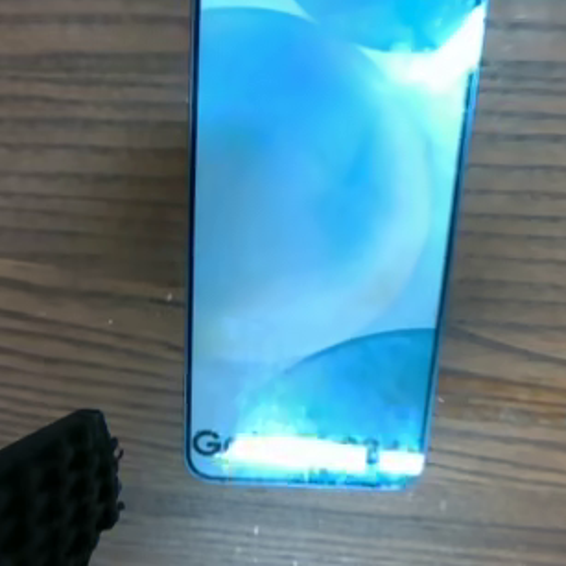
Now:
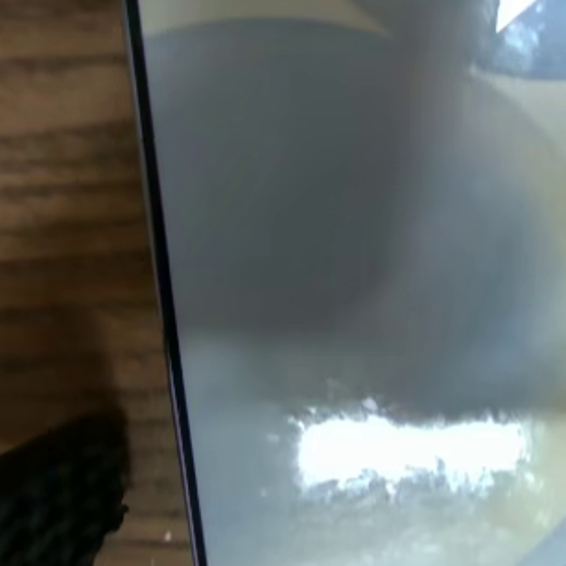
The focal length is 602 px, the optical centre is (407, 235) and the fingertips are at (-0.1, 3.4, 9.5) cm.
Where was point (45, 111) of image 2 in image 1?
[141, 42]
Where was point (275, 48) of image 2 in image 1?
[263, 23]
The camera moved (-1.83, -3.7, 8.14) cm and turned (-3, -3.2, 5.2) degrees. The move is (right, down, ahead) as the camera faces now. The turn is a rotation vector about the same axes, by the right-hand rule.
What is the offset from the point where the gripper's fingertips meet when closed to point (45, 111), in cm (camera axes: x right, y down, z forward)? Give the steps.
Match in image 1: (141, 42)
Lens distortion: small
Without the rotation = (141, 42) rotated by (3, 3.2, -5.2) degrees = (159, 35)
Disparity in x = 159 − 45 = 114 px
Pixels from centre = 159 − 407 = -248 px
Depth = (focal length × move right − pixels from centre × move ahead) ÷ disparity = (602 × (-1.83) − (-248) × 8.14) ÷ 114 = (-1101.66 − (-2018.72)) ÷ 114 = 917.06 ÷ 114 = 8.0 cm
Right of the camera = (x − centre x) × depth ÷ focal length = (45 − 407) × 8.0 ÷ 602 = -4.8 cm
Down from the camera = (y − centre y) × depth ÷ focal length = (111 − 235) × 8.0 ÷ 602 = -1.6 cm
From the fingertips = (right, down, depth) − fingertips = (-4.8, -1.6, 8.0) − (-0.1, 3.4, 9.5) = (-4.7, -5.0, -1.5) cm
Is that point where the fingertips would close? no
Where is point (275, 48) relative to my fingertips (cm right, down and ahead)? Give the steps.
Match in image 1: (263, 23)
Lens distortion: small
Without the rotation = (263, 23) rotated by (3, 3.2, -5.2) degrees = (276, 3)
Disparity in y = 3 − 48 = -45 px
Pixels from centre = 3 − 235 = -232 px
Depth = (focal length × move down − pixels from centre × move ahead) ÷ disparity = (602 × (-3.7) − (-232) × 8.14) ÷ (-45) = (-2227.4 − (-1888.48)) ÷ (-45) = -338.92 ÷ (-45) = 7.5 cm
Right of the camera = (x − centre x) × depth ÷ focal length = (275 − 407) × 7.5 ÷ 602 = -1.6 cm
Down from the camera = (y − centre y) × depth ÷ focal length = (48 − 235) × 7.5 ÷ 602 = -2.3 cm
From the fingertips = (right, down, depth) − fingertips = (-1.6, -2.3, 7.5) − (-0.1, 3.4, 9.5) = (-1.5, -5.7, -2.0) cm
Is that point where the fingertips would close? no
